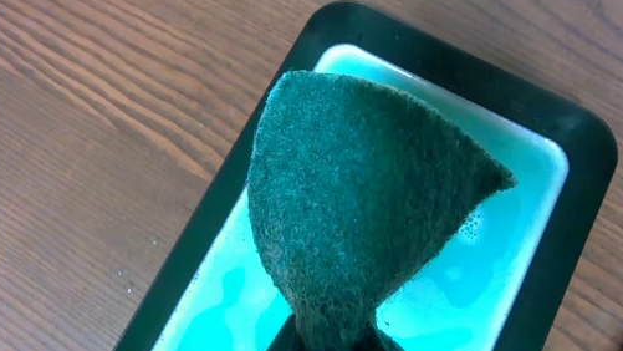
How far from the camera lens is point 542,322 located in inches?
8.57

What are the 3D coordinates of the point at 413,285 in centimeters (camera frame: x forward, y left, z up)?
(23.5, -6.1, -6.5)

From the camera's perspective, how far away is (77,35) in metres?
0.285

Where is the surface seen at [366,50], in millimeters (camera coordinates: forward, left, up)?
(262, -35, 80)

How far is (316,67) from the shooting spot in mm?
264

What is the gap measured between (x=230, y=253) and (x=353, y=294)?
17.6 centimetres

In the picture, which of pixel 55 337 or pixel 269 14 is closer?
pixel 55 337

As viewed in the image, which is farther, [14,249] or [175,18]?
[175,18]

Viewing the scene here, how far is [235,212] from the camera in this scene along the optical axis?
0.247 meters

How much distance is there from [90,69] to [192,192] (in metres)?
0.112

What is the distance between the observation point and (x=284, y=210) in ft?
0.277

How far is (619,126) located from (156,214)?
30.3 centimetres

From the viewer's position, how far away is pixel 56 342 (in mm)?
238

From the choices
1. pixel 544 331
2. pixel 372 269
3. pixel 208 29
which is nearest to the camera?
pixel 372 269

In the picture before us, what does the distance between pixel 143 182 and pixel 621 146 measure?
307 mm

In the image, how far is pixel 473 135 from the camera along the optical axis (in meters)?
0.252

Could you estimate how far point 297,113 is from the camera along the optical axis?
0.094 m

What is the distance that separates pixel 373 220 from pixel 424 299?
0.565ft

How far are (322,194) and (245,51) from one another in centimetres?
21.8

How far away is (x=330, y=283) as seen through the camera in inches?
3.04

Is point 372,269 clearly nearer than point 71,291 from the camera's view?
Yes

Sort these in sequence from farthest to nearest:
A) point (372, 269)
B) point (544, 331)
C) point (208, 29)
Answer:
point (208, 29) > point (544, 331) > point (372, 269)

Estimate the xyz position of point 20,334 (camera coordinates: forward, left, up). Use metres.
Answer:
(0.240, 0.172, -0.094)
